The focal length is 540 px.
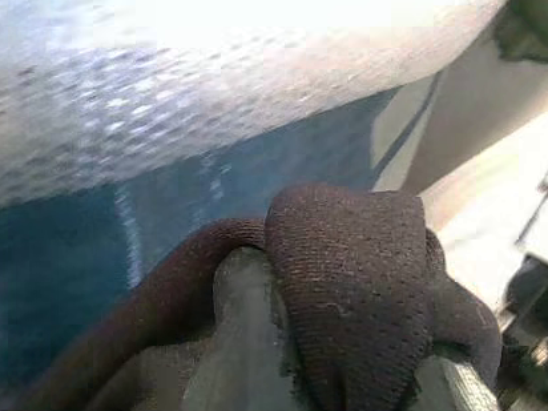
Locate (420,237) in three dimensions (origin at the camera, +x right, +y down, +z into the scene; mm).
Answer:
(19, 4, 69)

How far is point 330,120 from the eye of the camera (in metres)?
0.27

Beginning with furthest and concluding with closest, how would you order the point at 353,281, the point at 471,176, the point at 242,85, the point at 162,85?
the point at 471,176, the point at 242,85, the point at 162,85, the point at 353,281

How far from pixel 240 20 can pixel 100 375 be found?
11.1 cm

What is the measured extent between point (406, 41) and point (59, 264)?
0.18 metres

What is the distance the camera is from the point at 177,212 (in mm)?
238

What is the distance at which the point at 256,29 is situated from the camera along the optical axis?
173 millimetres

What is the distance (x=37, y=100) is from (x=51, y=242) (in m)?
0.07

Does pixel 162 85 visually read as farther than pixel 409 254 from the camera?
Yes

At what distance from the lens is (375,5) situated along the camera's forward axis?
0.669ft

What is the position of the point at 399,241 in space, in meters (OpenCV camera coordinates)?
(0.016, 0.005, 0.067)

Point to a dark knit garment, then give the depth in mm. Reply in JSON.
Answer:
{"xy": [350, 258], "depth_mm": 63}

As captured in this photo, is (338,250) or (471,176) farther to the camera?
(471,176)

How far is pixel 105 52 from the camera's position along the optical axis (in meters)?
0.15

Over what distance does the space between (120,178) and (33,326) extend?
0.284 ft

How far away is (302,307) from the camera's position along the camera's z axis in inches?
2.40

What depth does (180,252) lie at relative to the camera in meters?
0.10

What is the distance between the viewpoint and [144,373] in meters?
0.10
